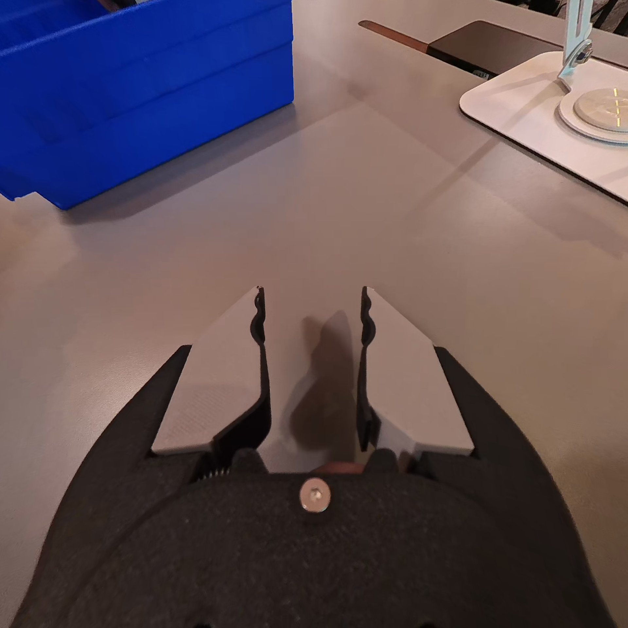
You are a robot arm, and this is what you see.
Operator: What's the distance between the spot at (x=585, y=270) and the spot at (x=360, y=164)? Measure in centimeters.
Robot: 19.2cm.
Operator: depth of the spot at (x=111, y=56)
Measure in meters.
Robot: 0.184m.
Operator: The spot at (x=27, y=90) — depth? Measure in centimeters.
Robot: 16.9cm.
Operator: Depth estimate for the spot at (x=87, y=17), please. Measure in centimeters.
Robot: 28.7cm.
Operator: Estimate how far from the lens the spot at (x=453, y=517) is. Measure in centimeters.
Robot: 4.7cm.
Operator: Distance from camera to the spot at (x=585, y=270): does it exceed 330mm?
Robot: No.
